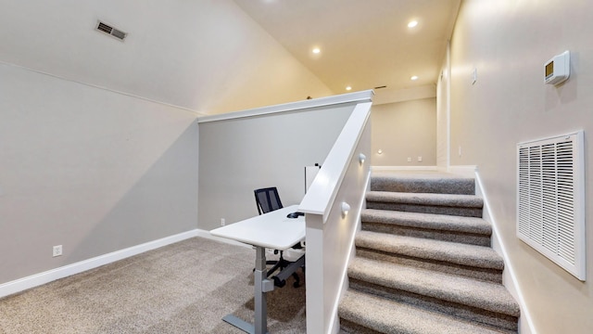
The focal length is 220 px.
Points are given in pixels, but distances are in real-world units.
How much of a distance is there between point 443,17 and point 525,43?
8.92 feet

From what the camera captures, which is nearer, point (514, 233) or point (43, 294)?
point (514, 233)

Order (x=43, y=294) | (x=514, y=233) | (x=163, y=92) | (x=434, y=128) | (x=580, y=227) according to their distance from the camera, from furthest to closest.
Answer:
(x=434, y=128)
(x=163, y=92)
(x=43, y=294)
(x=514, y=233)
(x=580, y=227)

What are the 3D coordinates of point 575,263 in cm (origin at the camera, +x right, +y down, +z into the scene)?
(111, 39, 88)

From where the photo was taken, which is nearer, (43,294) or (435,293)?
(435,293)

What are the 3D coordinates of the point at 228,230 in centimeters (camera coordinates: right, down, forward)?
(-55, 51, 179)

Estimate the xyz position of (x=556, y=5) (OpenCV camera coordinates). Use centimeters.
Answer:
(121, -75, 104)

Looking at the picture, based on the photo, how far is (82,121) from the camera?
2625 millimetres

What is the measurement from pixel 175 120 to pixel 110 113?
86cm

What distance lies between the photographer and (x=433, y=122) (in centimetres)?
637

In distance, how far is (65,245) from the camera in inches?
99.0

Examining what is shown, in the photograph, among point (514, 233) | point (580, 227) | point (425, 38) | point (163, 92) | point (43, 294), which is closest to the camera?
point (580, 227)

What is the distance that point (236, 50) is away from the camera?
3488 millimetres

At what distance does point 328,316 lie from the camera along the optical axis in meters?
1.43

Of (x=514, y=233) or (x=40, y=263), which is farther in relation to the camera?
(x=40, y=263)

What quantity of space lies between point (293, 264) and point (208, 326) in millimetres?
791

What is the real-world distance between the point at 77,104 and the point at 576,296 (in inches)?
167

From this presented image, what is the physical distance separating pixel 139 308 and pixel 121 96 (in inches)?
101

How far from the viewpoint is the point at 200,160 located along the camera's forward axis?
3.94m

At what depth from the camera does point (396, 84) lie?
6.35m

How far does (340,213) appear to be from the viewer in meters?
1.65

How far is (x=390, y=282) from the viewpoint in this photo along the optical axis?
159 centimetres

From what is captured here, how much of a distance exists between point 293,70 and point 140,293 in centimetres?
448
